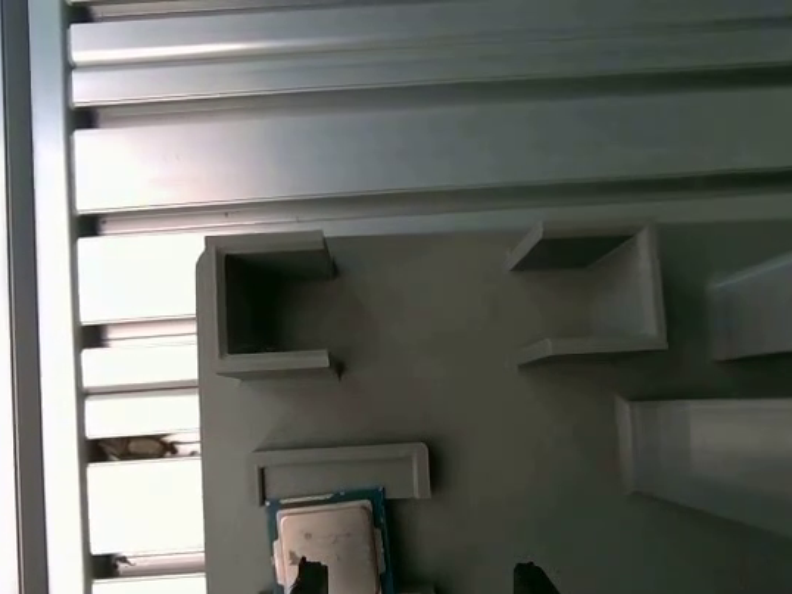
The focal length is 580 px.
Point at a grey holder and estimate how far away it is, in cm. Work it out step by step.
Pixel: (614, 257)
Edge pixels: (579, 226), (591, 354)
Size in pixels = sqrt((591 - 579)^2 + (354 - 226)^2) = 129 px
True size ≈ 3.6 cm
Depth = focal length * true size / size in pixels = 580 * 3.6 / 129 = 16.2 cm
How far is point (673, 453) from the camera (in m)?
0.166
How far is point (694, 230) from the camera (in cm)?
20.2
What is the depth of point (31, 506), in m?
0.200
